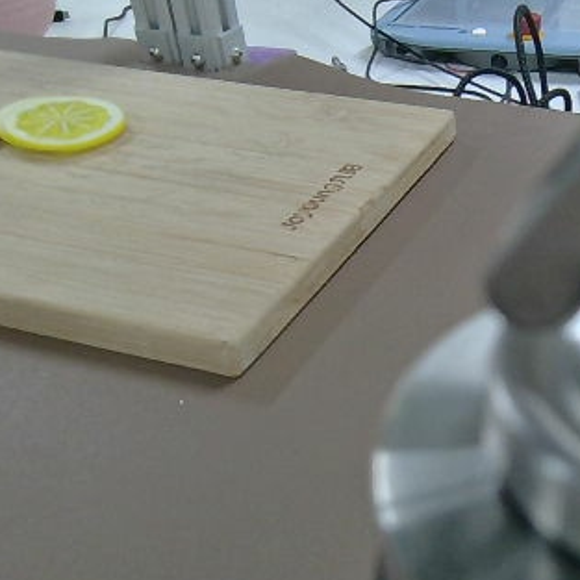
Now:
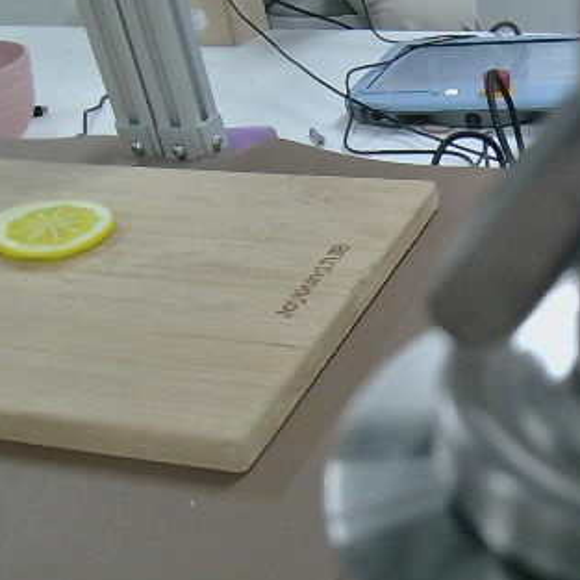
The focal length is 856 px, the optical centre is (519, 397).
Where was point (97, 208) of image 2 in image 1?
[109, 107]
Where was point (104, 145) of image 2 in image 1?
[122, 48]
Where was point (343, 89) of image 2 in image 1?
[370, 20]
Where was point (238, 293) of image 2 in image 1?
[245, 203]
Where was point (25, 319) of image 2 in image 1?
[28, 209]
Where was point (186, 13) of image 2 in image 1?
out of view
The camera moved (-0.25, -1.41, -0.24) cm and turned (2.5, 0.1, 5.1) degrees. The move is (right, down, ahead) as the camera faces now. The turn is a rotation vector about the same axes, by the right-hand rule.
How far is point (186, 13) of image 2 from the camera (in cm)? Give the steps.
Match in image 1: out of view, so can't triangulate
Estimated depth ≈ 52.9 cm
